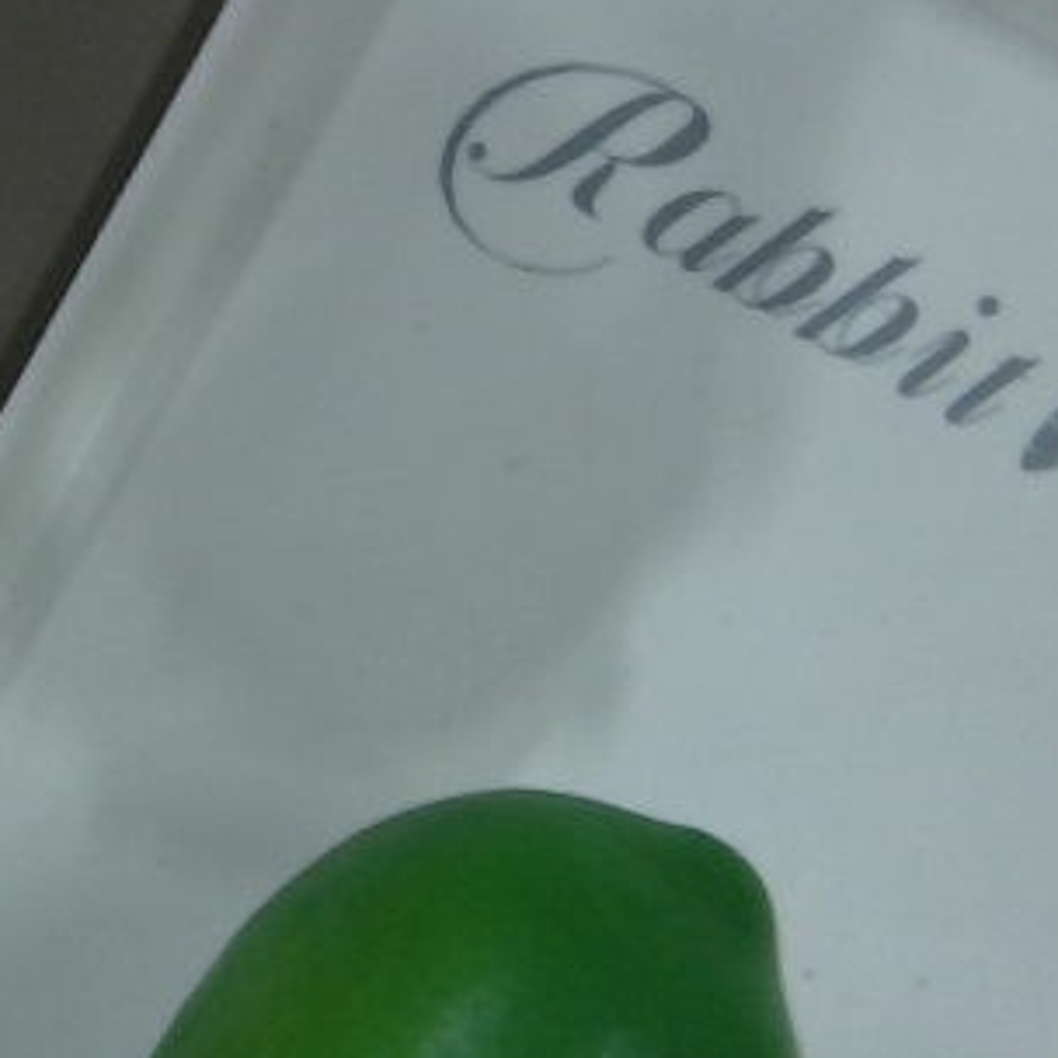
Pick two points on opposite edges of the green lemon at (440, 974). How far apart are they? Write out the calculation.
Physical size ≈ 5.0 cm
Opposite edges: (210, 974), (777, 974)
Size in the image = 777 - 210 = 567 px
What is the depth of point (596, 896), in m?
0.136
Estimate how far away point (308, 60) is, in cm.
19.6
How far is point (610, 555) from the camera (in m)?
0.202
